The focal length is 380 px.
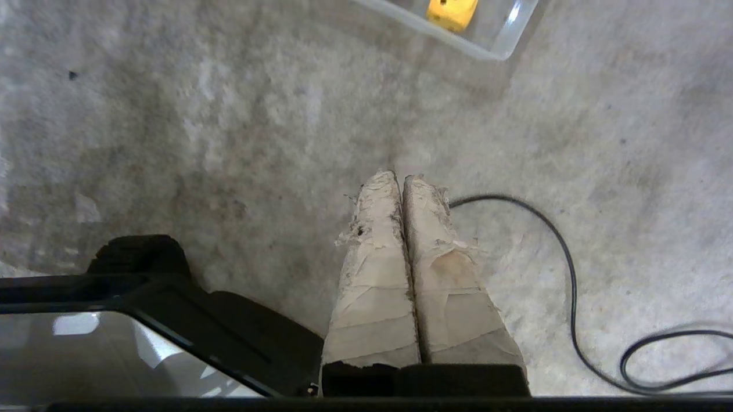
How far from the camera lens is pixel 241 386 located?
315 mm

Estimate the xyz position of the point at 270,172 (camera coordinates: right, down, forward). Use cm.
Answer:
(-13.3, -4.6, 51.5)

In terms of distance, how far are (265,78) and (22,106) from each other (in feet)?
1.128

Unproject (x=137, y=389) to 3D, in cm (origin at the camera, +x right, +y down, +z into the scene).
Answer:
(-19.5, 15.6, 31.3)

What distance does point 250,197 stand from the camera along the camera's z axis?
523mm

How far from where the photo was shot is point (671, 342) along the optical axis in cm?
54.7

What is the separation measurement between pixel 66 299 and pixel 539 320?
555 millimetres

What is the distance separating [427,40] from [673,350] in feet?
1.886

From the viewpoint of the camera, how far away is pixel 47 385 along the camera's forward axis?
0.316 metres

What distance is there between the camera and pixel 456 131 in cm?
49.3

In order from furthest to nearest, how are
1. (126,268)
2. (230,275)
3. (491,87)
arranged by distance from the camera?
(230,275) → (491,87) → (126,268)

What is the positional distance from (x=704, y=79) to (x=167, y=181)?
72.4 centimetres

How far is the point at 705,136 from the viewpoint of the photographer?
48.5cm

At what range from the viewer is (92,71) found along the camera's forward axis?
500mm

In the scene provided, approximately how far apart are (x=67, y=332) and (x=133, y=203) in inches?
10.98

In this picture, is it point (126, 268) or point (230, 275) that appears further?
point (230, 275)

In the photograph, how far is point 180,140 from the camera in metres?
0.512

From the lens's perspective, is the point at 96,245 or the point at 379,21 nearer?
the point at 379,21

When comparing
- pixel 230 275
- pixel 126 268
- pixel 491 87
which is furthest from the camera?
pixel 230 275

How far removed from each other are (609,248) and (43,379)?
0.652 meters

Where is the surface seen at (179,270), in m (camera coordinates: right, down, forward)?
(-0.256, 0.088, 0.506)

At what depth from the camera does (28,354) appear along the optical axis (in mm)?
304
